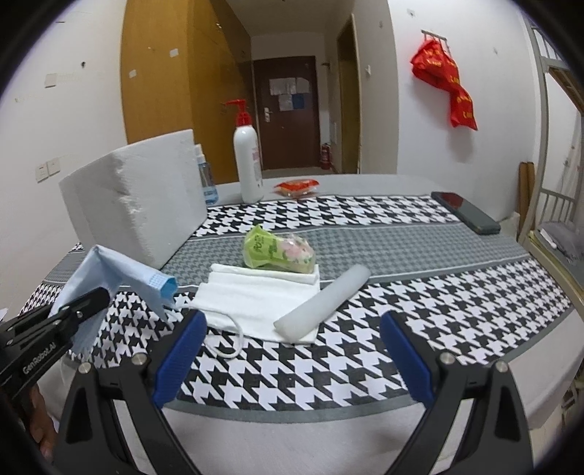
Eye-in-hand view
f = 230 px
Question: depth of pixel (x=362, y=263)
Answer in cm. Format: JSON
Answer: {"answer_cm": 24.2}

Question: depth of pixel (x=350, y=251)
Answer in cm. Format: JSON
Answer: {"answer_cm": 26.2}

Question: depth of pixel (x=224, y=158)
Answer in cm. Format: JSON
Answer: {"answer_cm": 183.6}

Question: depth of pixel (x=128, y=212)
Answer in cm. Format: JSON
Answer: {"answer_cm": 19.7}

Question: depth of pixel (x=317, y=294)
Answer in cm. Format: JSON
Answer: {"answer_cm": 19.3}

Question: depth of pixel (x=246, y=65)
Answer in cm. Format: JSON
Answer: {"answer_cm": 242.4}

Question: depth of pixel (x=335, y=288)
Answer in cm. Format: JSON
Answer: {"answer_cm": 19.7}

